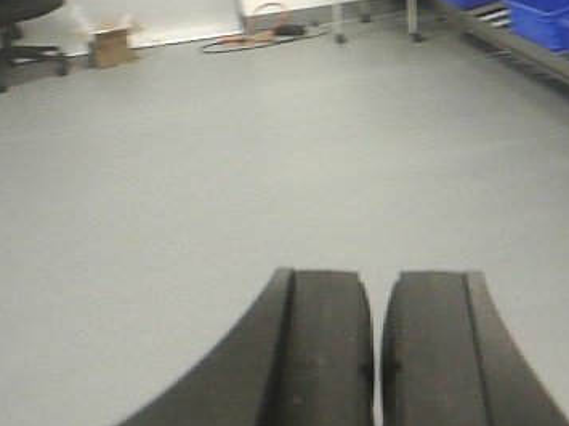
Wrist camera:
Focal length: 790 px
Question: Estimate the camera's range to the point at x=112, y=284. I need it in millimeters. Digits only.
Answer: 2146

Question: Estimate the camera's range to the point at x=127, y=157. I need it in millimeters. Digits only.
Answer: 3050

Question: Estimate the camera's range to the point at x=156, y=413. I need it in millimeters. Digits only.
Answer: 83

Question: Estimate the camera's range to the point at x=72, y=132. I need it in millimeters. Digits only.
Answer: 3460

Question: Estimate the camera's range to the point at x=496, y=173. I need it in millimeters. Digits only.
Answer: 2393

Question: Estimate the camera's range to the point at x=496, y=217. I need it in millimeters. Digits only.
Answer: 2133

